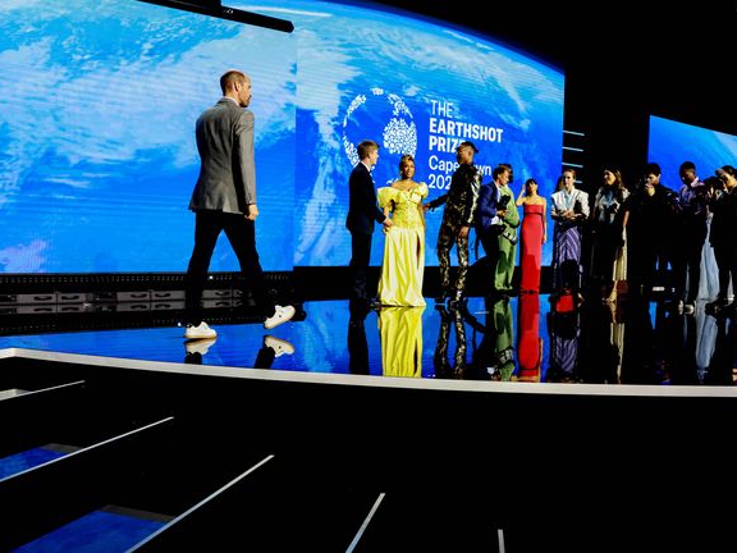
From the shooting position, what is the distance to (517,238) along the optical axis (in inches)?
355

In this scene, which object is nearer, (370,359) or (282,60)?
(370,359)

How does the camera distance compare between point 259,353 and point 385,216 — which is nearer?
point 259,353

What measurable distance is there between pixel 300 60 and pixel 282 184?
151 centimetres

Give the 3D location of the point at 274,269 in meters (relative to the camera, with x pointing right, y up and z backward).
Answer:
(-0.99, 0.07, -7.49)

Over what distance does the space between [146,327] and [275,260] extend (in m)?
2.74

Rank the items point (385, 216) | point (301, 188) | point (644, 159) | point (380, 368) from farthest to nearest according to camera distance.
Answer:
point (644, 159) > point (301, 188) > point (385, 216) > point (380, 368)

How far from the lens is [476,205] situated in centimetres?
648

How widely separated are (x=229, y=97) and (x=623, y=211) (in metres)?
5.13

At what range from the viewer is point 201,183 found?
3.98 metres

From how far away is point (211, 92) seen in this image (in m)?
6.99

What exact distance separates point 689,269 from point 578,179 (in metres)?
4.48

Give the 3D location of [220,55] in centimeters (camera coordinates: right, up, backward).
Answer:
(-146, 219, -702)

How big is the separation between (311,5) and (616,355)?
5.92 m

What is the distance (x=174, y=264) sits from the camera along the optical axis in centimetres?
686

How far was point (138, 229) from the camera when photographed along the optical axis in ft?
21.8

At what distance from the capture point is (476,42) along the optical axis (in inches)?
377

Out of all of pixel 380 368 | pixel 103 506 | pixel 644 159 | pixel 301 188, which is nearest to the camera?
pixel 103 506

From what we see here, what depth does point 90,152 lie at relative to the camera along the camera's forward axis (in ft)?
20.8

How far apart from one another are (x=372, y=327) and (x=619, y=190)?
4.44 m

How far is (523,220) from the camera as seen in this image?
8919 millimetres

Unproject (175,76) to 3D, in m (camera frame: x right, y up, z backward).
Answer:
(-1.83, 1.91, -6.78)

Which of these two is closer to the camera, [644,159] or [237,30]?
[237,30]
